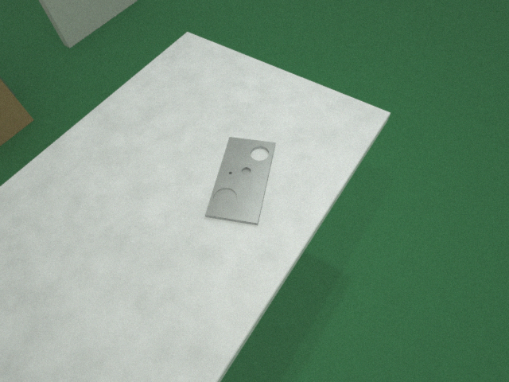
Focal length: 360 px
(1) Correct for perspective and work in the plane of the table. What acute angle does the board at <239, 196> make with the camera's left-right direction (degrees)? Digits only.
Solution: 78
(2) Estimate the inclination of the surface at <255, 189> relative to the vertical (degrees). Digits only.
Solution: 90
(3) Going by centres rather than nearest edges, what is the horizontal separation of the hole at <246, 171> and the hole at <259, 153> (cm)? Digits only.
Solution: 6
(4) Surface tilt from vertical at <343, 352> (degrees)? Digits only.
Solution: 90
